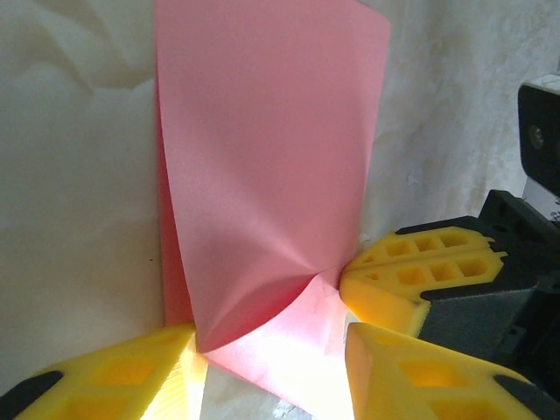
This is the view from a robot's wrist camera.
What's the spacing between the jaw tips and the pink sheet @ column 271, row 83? Approximately 7.2 centimeters
